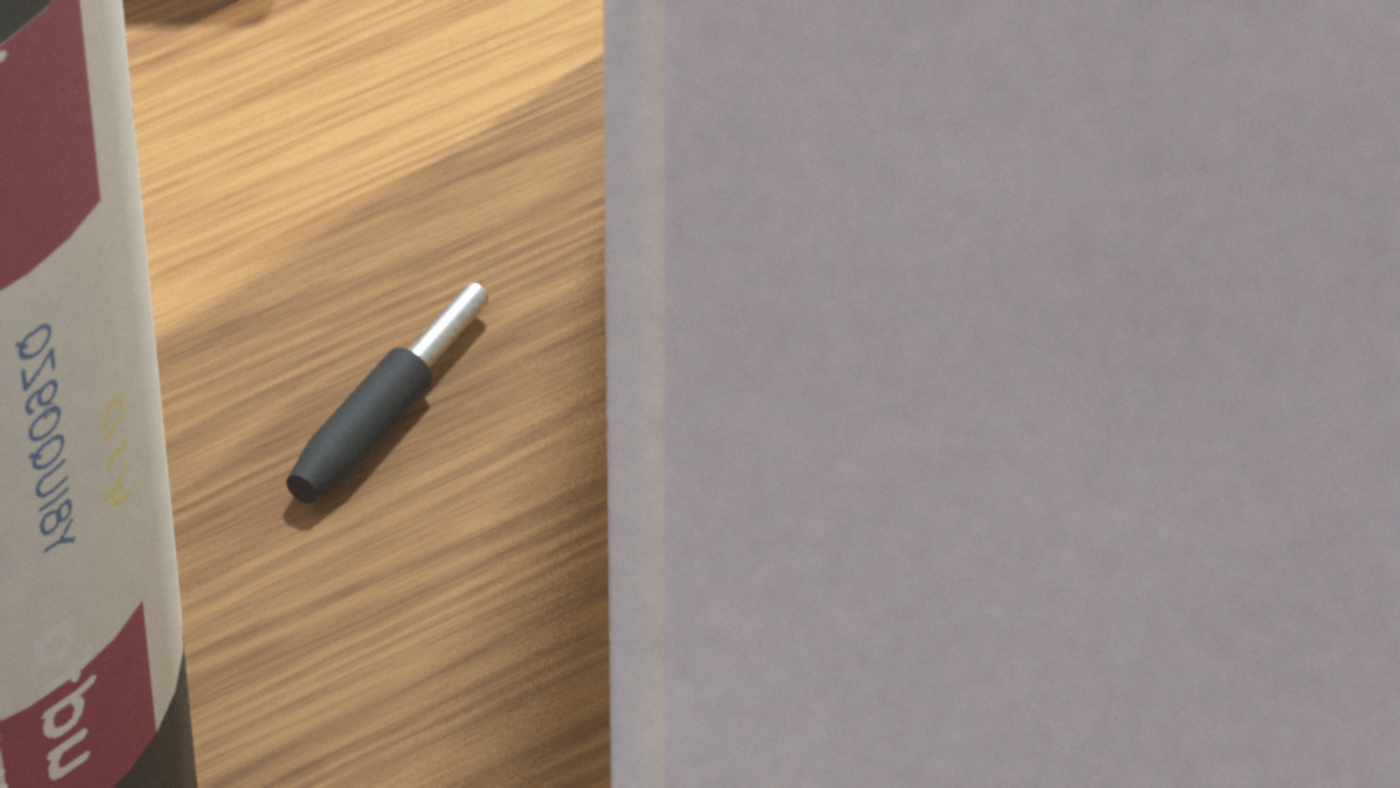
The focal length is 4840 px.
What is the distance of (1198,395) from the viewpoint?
1.162 feet

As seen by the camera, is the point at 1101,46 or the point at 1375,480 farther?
the point at 1375,480

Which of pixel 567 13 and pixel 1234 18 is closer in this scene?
pixel 1234 18

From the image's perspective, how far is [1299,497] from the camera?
14.22 inches

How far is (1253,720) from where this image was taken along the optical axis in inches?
14.87

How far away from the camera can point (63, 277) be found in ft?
1.633

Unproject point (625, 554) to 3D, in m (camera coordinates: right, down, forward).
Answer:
(-0.006, 0.012, 0.371)

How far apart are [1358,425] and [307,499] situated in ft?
0.980

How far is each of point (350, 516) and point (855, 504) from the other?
0.282 metres

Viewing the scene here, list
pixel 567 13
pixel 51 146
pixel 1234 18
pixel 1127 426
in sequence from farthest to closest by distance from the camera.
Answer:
pixel 567 13 → pixel 51 146 → pixel 1127 426 → pixel 1234 18

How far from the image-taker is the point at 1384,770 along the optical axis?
381 mm

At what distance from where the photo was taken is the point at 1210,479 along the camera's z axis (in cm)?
36.0

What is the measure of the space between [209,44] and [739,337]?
1.216 ft

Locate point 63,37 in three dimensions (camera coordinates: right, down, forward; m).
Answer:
(-0.063, -0.035, 0.481)

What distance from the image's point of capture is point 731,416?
356mm

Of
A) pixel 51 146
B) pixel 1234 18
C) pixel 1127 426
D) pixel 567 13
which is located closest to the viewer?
pixel 1234 18

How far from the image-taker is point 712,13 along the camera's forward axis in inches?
13.01

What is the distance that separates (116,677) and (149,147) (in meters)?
0.168

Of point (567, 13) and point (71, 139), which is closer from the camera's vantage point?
point (71, 139)

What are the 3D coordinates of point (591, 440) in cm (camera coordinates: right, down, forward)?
(-1.5, 0.6, 64.9)

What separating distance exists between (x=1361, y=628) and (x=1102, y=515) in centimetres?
2.4

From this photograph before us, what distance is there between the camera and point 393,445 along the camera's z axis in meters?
0.648

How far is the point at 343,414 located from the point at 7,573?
0.132 metres
